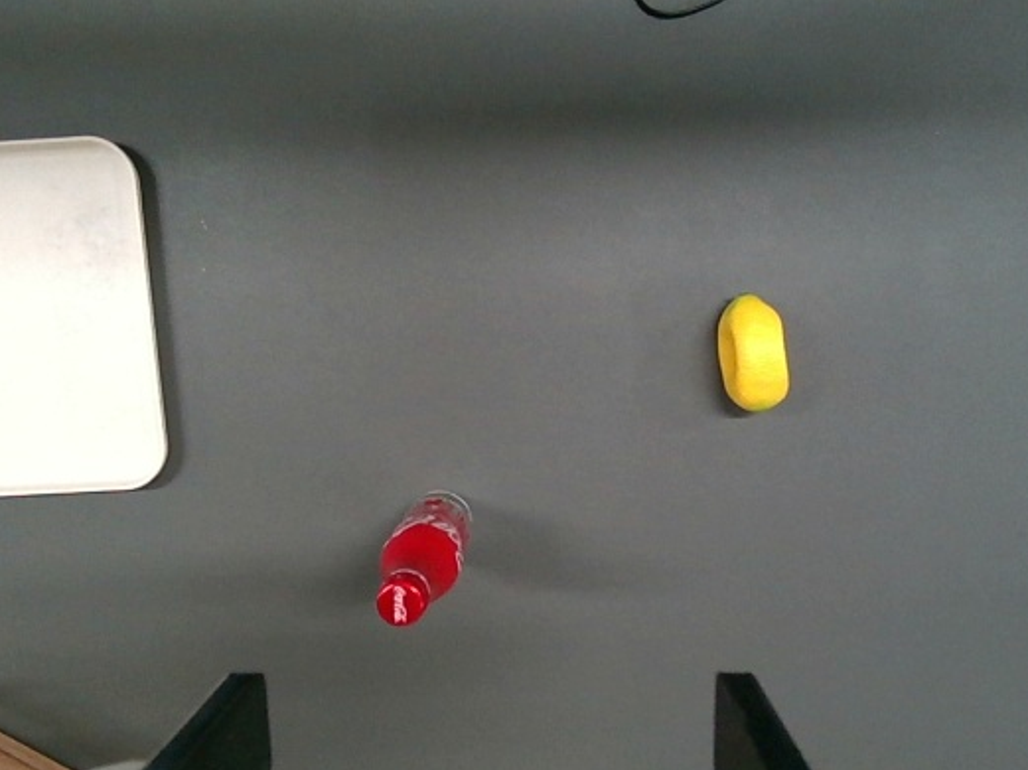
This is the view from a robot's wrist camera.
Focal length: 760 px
Which is at less depth: the red bottle or the lemon?
The red bottle.
Quick check: width of the lemon? Report lengths in centimeters.
About 5.4 centimeters.
What's the camera's distance to the tray? Report lengths in centimeters.
About 59.0 centimeters.
Length of the lemon (longest side)? Report lengths in centimeters.
About 8.8 centimeters.
